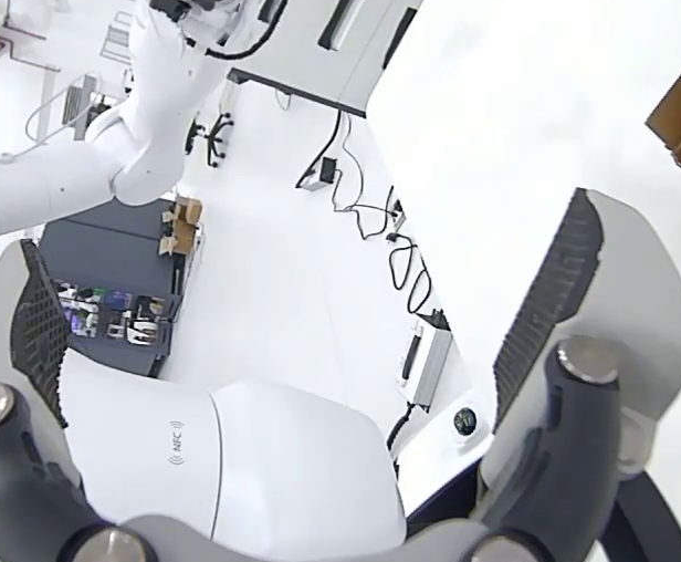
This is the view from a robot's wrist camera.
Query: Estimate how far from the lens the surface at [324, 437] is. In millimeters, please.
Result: 530
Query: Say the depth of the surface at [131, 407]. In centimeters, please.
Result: 46
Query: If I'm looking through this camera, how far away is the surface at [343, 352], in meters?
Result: 2.17
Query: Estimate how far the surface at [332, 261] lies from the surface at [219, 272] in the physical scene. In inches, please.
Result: 82
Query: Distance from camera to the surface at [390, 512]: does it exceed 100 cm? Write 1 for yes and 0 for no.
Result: 0
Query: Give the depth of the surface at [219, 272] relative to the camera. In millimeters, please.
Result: 4262
